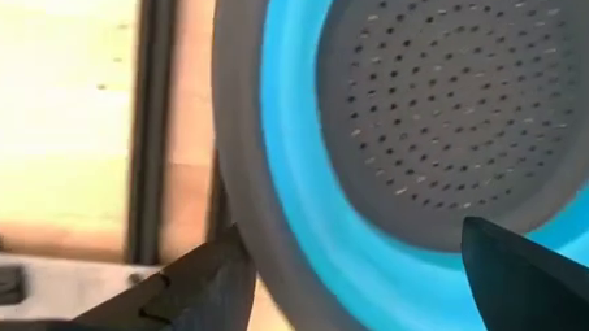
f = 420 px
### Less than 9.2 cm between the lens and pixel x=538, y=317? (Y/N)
Y.

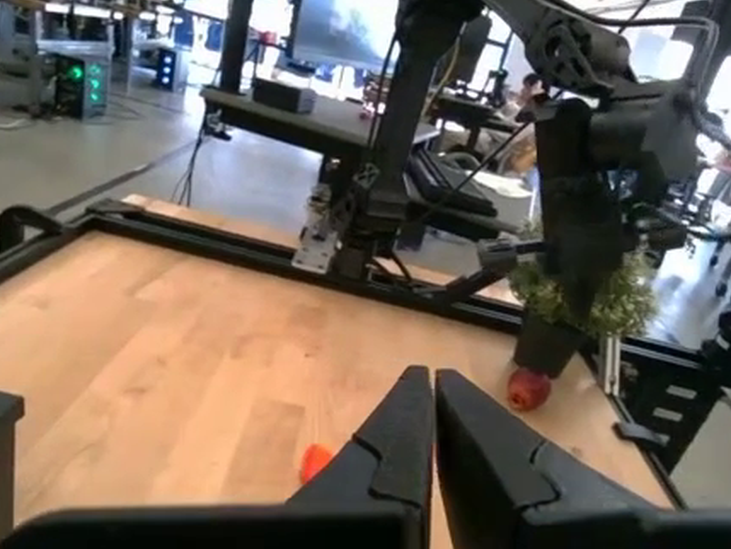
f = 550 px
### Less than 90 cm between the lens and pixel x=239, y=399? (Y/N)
Y.

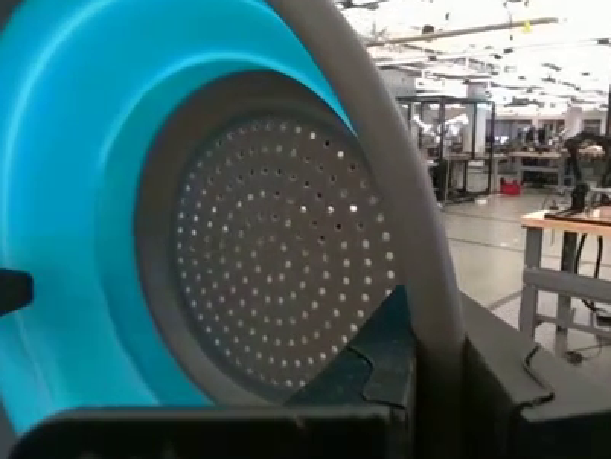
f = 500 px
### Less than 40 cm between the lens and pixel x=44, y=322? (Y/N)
Y.

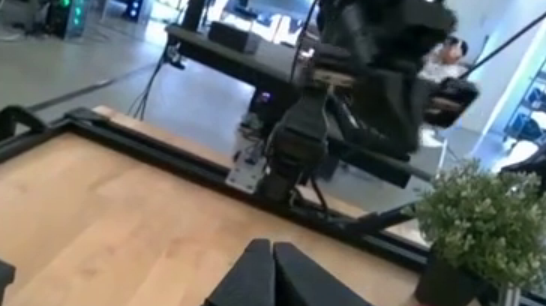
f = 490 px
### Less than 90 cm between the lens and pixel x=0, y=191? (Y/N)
Y.

